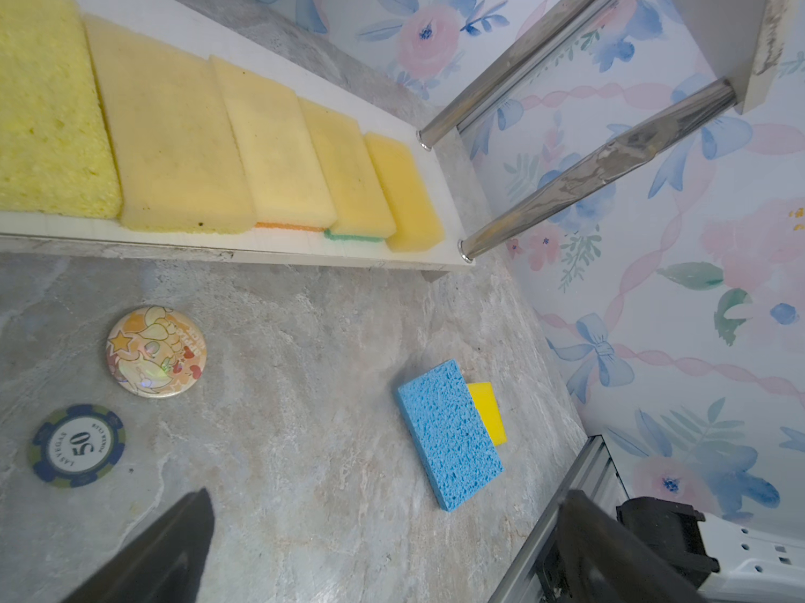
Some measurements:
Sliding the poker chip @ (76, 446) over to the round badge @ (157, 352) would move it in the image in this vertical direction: up.
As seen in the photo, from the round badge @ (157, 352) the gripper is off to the right.
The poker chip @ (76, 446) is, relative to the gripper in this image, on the left.
